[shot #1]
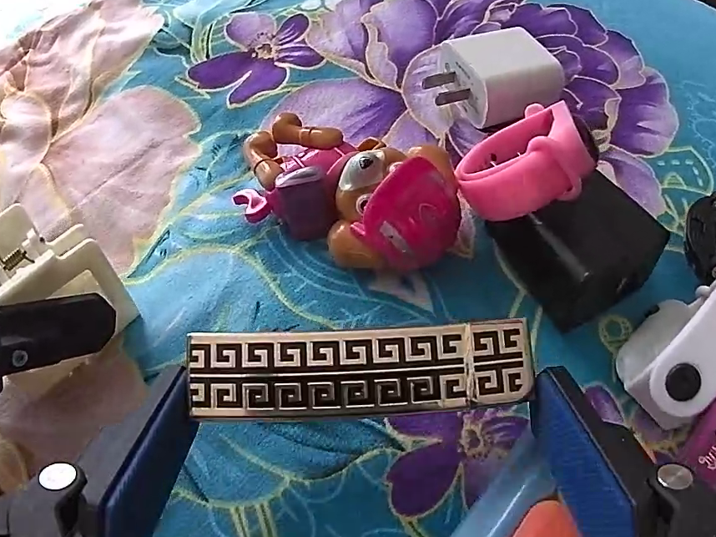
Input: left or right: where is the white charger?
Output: Right
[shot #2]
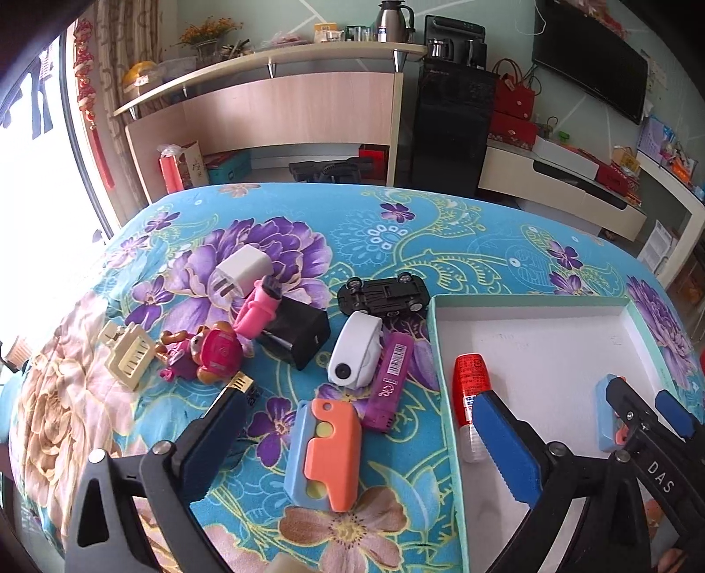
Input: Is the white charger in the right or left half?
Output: Left
